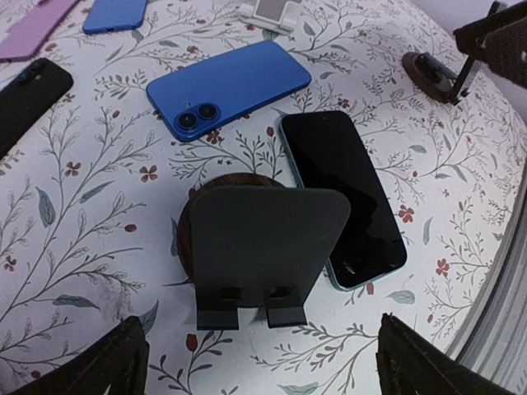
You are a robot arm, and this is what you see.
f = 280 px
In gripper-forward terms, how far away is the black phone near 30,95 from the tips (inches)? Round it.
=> 6 inches from the fingertips.
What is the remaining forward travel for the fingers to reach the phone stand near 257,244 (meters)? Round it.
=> Roughly 0.04 meters.
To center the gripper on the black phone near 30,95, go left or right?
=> The black phone near 30,95? left.
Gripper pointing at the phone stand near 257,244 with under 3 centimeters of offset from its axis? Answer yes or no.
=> Yes.
